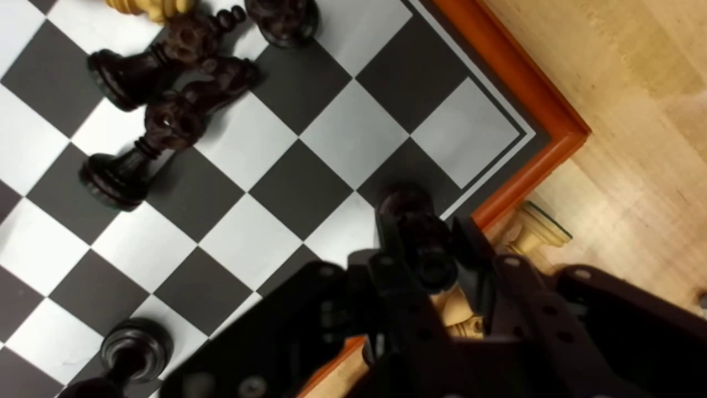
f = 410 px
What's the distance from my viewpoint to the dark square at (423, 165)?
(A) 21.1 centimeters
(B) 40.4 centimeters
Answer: A
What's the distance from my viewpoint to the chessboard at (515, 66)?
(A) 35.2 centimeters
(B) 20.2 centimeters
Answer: B
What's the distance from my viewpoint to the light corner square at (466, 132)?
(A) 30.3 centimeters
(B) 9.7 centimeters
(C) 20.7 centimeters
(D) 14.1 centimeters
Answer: C
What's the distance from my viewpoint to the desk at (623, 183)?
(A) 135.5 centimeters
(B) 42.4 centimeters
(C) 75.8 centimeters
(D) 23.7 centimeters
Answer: D
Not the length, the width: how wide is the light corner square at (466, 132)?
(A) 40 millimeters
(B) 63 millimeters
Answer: A
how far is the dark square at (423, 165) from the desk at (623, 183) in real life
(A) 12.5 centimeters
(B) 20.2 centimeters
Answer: A
